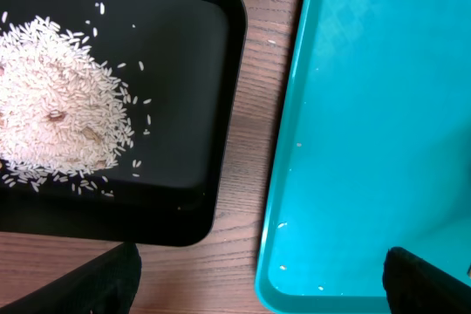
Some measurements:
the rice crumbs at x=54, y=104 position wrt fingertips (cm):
left: 14.5, up: 2.0 and forward: 12.1
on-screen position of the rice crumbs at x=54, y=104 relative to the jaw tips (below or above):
above
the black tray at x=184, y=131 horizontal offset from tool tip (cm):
left: 6.2
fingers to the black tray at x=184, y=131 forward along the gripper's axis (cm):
13.8
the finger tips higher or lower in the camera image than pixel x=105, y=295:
higher
